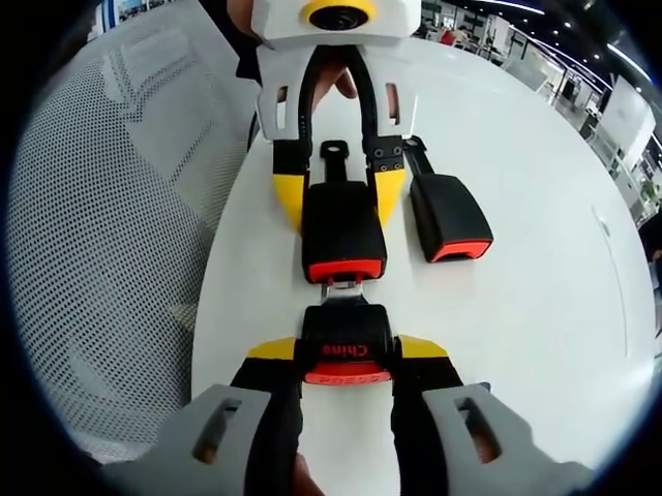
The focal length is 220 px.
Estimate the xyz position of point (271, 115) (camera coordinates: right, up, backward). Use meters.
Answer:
(-0.038, 0.075, -0.103)

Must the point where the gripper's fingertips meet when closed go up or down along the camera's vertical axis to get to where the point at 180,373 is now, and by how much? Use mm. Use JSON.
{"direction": "down", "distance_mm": 36}

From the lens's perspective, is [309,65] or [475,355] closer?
[309,65]

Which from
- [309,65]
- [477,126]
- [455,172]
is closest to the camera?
[309,65]

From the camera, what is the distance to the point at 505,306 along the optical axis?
0.135 meters

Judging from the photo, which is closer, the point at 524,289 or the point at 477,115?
the point at 524,289

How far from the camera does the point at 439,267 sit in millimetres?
152

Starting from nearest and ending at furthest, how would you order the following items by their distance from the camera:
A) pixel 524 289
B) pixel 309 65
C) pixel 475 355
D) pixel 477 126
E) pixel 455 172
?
pixel 309 65 < pixel 475 355 < pixel 524 289 < pixel 455 172 < pixel 477 126

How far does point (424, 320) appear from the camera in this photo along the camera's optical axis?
0.436 feet

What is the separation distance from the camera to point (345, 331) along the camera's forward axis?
0.112 metres

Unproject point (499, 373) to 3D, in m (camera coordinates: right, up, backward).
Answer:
(0.119, -0.094, -0.109)

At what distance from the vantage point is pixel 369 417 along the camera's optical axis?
0.103 metres

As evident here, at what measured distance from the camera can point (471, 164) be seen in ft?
0.711

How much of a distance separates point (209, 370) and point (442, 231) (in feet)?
0.597

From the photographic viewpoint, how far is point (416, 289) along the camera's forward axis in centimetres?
14.4

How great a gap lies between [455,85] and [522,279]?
48.6cm

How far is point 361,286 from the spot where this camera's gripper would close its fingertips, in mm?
40

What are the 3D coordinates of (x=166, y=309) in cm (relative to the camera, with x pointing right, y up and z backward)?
(-13.7, -4.9, -12.9)

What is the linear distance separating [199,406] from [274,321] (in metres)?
0.087

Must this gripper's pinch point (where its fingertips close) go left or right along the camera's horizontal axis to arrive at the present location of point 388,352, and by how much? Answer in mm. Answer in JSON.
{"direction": "right", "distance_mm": 22}

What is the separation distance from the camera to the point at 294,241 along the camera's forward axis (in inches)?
6.36

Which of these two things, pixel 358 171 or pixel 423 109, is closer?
pixel 358 171

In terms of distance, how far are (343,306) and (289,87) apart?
0.420 feet

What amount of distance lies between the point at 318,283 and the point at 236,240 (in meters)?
0.077

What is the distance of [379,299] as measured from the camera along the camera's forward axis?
141mm

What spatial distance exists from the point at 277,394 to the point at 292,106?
0.444 feet

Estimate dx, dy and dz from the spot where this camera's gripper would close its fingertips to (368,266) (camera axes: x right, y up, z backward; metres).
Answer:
(0.014, 0.051, -0.002)
